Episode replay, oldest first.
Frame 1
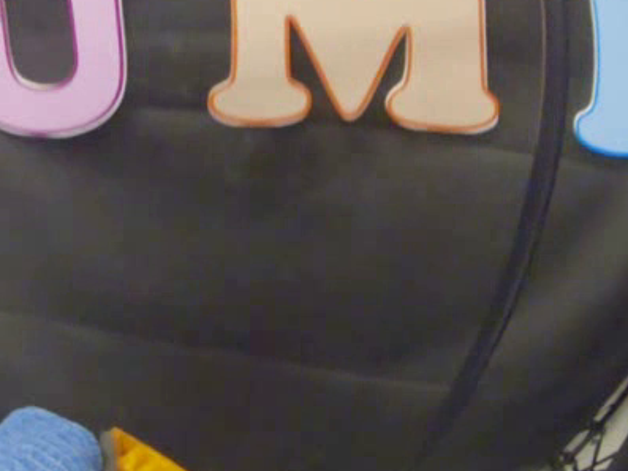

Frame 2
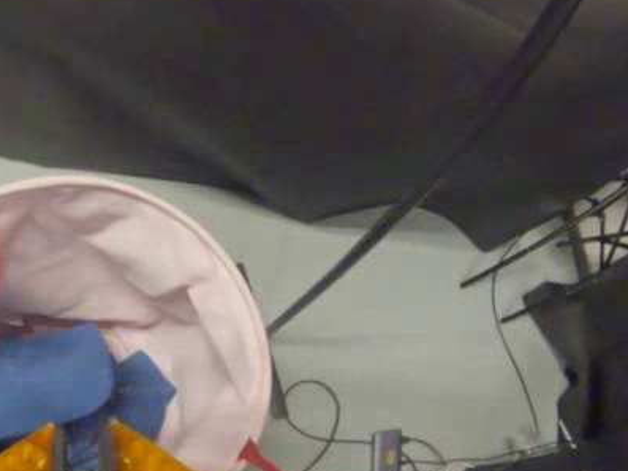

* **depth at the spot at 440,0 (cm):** 58
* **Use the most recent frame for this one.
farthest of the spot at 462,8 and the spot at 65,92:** spot at 65,92
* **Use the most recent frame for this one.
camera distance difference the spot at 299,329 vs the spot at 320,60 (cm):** 30
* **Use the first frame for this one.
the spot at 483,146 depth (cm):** 62
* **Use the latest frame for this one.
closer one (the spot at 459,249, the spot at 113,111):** spot at 113,111
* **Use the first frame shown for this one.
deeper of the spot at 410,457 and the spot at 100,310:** spot at 410,457
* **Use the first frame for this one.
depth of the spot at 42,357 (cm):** 67
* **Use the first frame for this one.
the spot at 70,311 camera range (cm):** 65
